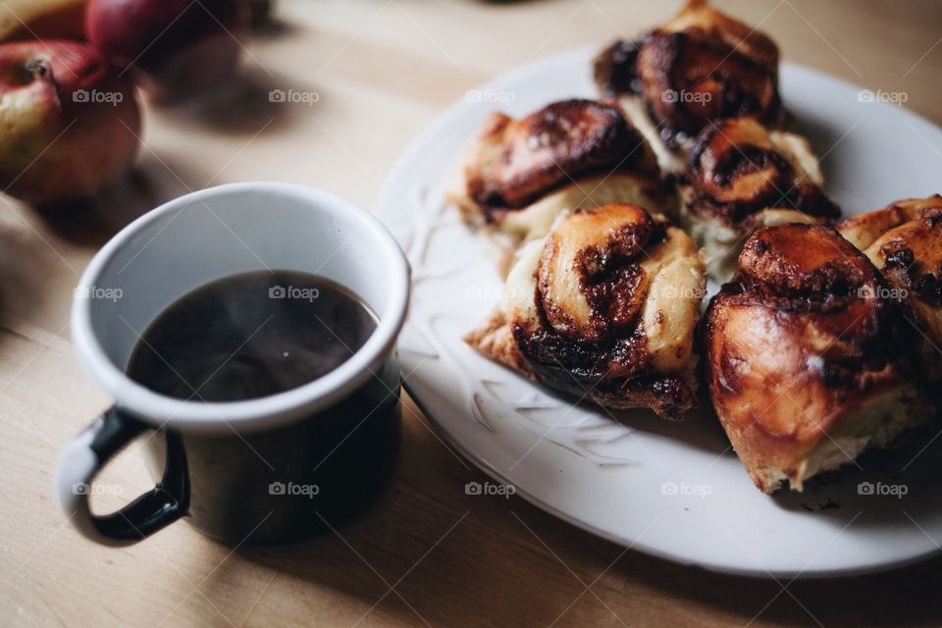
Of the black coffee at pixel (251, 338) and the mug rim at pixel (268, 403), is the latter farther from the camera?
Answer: nope
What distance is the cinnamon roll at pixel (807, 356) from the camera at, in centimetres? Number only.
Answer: 31.3
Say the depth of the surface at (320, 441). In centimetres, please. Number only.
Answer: 29.8
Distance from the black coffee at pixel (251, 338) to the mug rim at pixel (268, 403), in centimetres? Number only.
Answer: 5.0
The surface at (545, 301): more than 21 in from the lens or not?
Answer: nope
